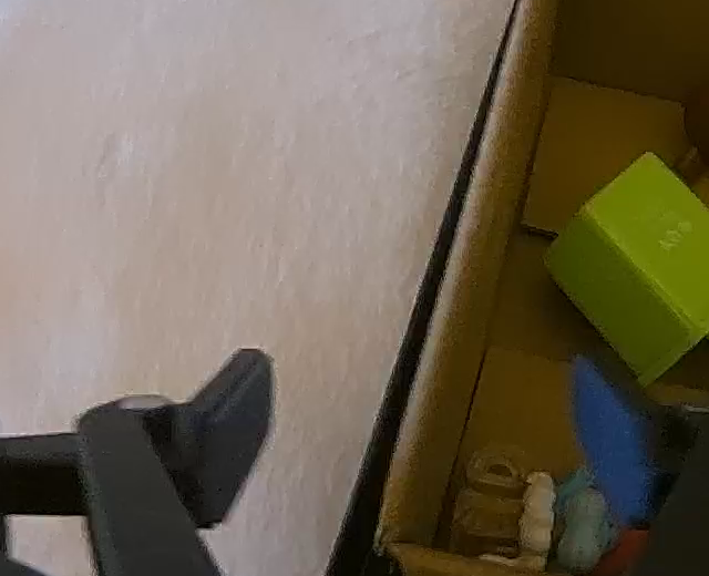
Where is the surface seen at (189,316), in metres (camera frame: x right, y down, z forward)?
(-0.054, 0.010, 0.270)

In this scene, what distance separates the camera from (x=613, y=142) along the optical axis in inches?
10.50

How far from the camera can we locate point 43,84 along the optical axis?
33.0 centimetres

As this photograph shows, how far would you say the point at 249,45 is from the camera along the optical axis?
0.326 m

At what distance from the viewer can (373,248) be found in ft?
0.896

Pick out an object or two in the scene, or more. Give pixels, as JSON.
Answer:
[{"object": "box", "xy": [458, 273]}]

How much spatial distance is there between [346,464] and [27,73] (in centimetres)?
22.3

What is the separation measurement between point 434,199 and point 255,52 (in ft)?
0.340

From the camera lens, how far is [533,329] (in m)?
0.240

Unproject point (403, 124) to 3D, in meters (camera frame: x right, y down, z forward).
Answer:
(0.018, -0.059, 0.297)

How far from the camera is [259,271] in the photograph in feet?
0.900

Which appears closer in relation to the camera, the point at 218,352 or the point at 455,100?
the point at 218,352

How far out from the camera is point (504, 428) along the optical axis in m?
0.227

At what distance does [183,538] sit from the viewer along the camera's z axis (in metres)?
0.076

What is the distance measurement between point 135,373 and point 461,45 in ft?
0.572

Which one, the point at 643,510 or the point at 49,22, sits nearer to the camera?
the point at 643,510

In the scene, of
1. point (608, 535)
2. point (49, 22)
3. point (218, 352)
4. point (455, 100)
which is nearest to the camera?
point (608, 535)

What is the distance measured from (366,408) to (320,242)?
0.200ft
